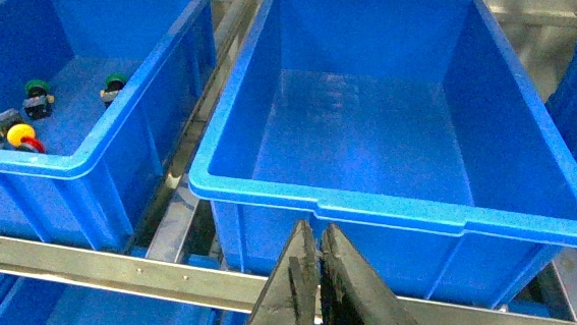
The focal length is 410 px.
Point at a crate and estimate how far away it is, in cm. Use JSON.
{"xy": [382, 113], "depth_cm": 72.2}
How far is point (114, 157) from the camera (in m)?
0.43
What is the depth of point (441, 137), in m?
0.67
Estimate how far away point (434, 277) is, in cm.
40.0
